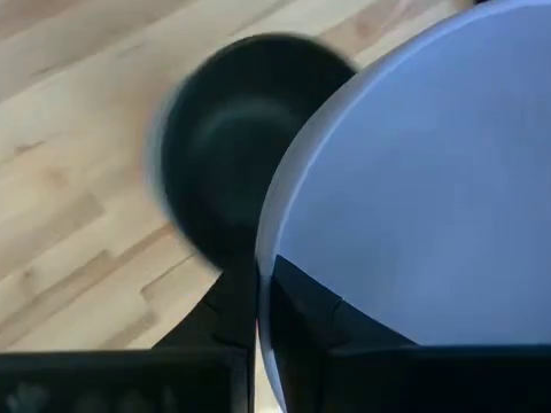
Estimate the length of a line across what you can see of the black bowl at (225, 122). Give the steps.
Real size ≈ 13.1 cm
Opposite edges: (181, 228), (291, 35)
Size in the image = √((291 − 181)² + (228 − 35)²) = 222 px
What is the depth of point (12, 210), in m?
0.345
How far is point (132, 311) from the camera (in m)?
0.396
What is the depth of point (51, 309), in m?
0.367
